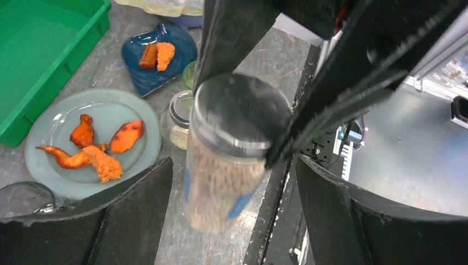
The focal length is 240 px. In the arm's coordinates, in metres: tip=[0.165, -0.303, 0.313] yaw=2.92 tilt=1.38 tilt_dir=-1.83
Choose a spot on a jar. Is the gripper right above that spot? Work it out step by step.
Jar: at (241, 110)
Going straight down, the gripper lands at: (234, 163)
Offset right in the picture ≈ -0.002 m
Offset up in the picture ≈ 0.014 m
Picture right, in the arm's axes = (cos(yaw), sin(yaw)) = (cos(2.92), sin(2.92)) = (-0.976, 0.220)
Picture up, in the arm's axes = (-sin(yaw), cos(yaw)) = (-0.220, -0.976)
Move = offset right × picture right + offset up × picture up = -0.002 × (-0.976, 0.220) + 0.014 × (-0.220, -0.976) = (-0.001, -0.014) m
New position = tip + move = (0.165, -0.303) + (-0.001, -0.014) = (0.164, -0.317) m
Distance to move = √((-0.001)² + (-0.014)²) = 0.014 m
Lined up (within 0.02 m)? 0.014 < 0.02, so yes
